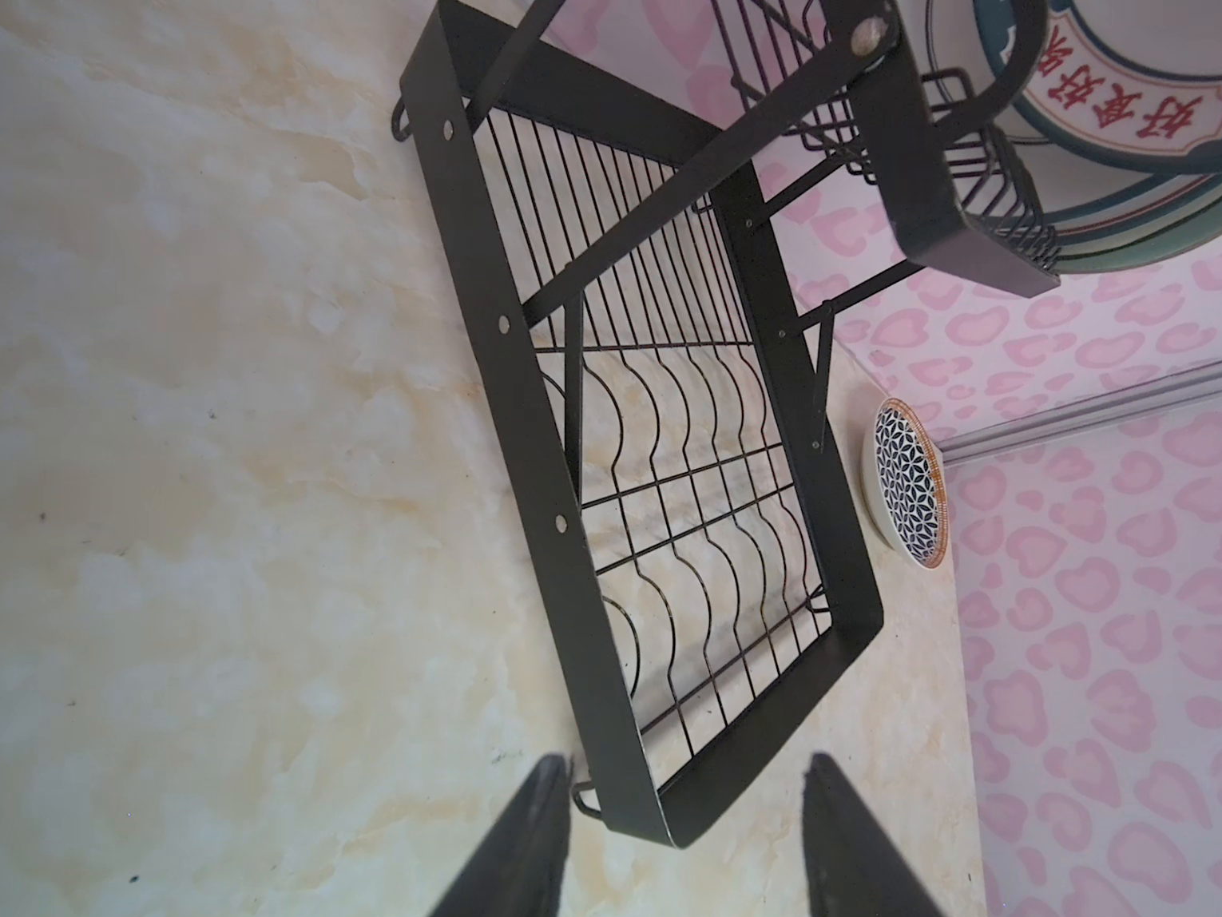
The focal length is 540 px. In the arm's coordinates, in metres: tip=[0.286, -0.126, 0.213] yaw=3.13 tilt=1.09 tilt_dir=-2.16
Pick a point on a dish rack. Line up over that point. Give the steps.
Dish rack: at (530, 414)
Where the gripper would land: (337, 735)
Error right in the picture ~ 0.037 m
Error up in the picture ~ 0.133 m
Picture right, in the arm's axes = (cos(yaw), sin(yaw)) = (cos(3.13), sin(3.13)) = (-1.000, 0.012)
Picture up, in the arm's axes = (-sin(yaw), cos(yaw)) = (-0.012, -1.000)
Move = error right * picture right + error up * picture up = 0.037 * (-1.000, 0.012) + 0.133 * (-0.012, -1.000) = (-0.039, -0.133) m
New position = tip + move = (0.286, -0.126) + (-0.039, -0.133) = (0.247, -0.259) m
Distance to move = sqrt((-0.039)**2 + (-0.133)**2) = 0.139 m
Lined up before the move (within 0.02 m)? 0.139 >= 0.02, so no
